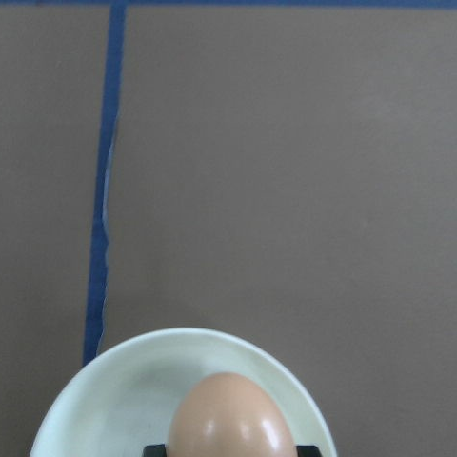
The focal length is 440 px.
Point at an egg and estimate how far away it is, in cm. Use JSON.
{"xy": [226, 418], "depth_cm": 15.0}
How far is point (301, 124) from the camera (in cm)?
25.1
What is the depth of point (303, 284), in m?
0.23
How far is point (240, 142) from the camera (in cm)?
24.9
